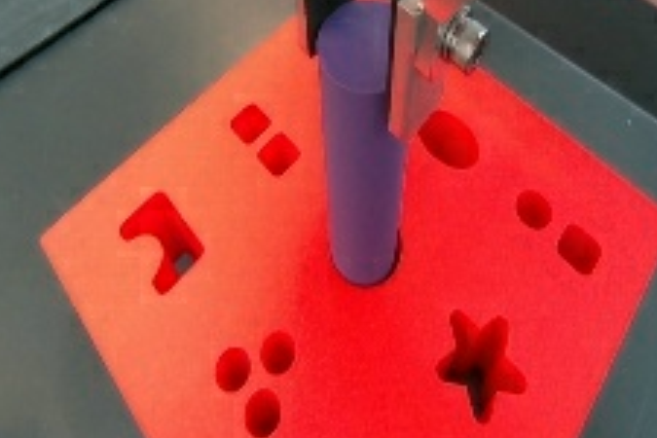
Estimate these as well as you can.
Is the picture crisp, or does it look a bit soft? A bit soft and low-resolution
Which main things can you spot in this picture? A purple cylinder, a red board with shaped holes, gripper jaws and a bolt
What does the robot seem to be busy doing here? Putting a peg into a hole
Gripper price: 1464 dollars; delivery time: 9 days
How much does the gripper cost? 1464 dollars
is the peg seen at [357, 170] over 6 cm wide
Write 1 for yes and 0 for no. 0
